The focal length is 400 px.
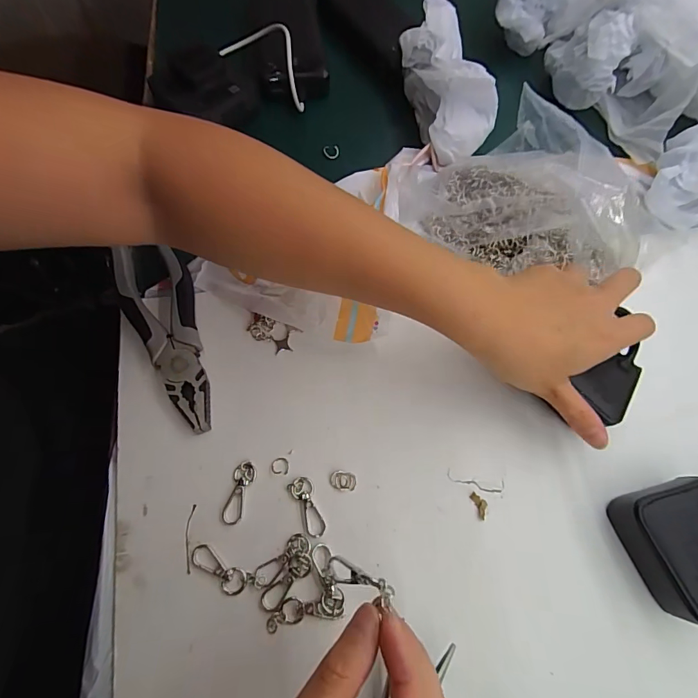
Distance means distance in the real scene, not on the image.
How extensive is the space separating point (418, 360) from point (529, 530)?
145mm

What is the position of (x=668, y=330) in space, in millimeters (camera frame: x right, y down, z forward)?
(273, -16, 345)

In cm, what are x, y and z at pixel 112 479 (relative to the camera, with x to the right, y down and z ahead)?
(-16.4, 9.0, 28.0)

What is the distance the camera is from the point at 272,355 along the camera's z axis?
0.322 m

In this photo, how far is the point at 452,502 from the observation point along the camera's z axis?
0.287 metres

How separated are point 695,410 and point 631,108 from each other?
0.358 metres

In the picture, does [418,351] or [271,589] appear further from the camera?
[418,351]

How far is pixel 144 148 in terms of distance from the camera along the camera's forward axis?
20.5cm

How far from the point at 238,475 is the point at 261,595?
7.7 cm

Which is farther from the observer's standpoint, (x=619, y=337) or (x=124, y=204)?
(x=619, y=337)

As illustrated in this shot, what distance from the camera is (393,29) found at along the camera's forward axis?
1.374 feet

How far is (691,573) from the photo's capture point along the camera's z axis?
247mm

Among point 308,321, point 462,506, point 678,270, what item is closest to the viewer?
point 462,506

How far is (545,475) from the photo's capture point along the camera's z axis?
0.297m

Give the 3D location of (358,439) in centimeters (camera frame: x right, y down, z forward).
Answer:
(0.7, 6.7, 30.1)

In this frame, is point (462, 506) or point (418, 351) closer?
point (462, 506)

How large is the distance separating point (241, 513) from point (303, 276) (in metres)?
0.167

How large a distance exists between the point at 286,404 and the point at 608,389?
9.21 inches

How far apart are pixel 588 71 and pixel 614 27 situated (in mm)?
36

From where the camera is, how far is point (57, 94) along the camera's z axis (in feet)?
0.650

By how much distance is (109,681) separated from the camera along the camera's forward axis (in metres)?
0.238

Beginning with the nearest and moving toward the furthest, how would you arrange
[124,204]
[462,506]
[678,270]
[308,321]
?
[124,204]
[462,506]
[308,321]
[678,270]

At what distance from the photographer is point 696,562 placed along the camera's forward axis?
249 mm
